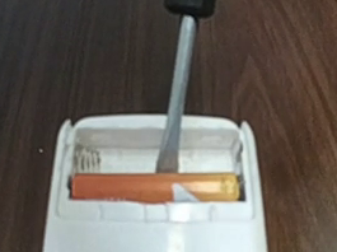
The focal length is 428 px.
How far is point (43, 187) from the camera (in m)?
0.201
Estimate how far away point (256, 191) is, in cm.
10.5
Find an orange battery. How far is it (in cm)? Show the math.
Position in the image: (151, 186)
Endpoints: (70, 188), (239, 188)
Size in pixels = 239 − 70 = 169 px
Physical size ≈ 4.3 cm
Distance from the camera = focal length × physical size / size in pixels = 428 × 4.3 / 169 = 10.9 cm
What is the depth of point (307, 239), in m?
0.142
